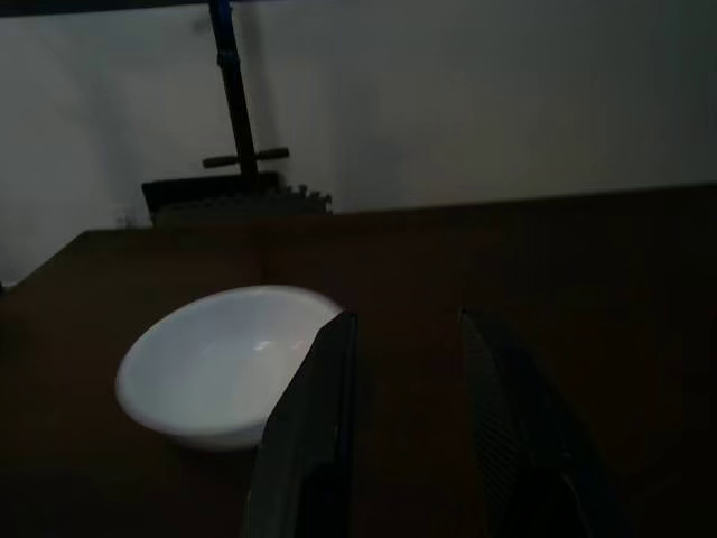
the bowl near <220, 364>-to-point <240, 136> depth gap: 845 mm
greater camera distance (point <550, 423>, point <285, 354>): Point <285, 354>
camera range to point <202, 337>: 346 mm
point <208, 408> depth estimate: 298 mm
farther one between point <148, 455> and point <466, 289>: Point <466, 289>
